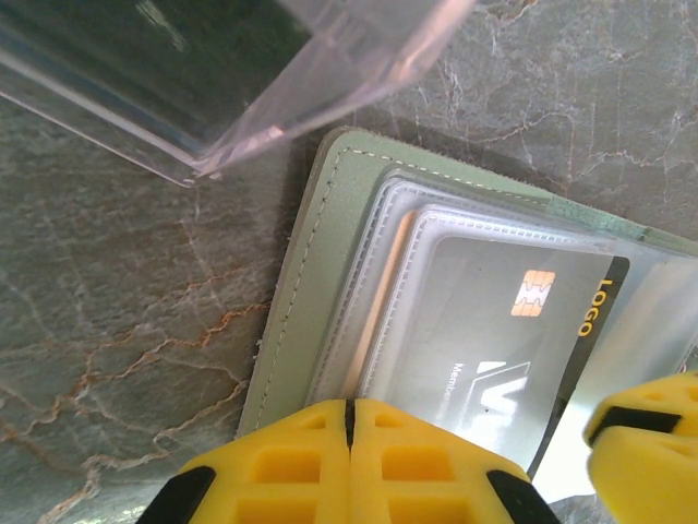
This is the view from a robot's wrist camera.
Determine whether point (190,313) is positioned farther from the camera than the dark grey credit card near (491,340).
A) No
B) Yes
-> A)
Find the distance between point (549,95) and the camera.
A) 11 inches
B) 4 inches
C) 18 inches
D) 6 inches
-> B)
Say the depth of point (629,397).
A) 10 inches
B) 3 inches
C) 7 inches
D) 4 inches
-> D)
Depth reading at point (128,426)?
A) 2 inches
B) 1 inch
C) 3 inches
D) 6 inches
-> C)
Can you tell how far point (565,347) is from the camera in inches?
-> 5 inches
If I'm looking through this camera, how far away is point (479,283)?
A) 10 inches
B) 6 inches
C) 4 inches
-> C)
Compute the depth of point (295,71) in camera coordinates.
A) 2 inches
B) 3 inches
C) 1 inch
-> B)
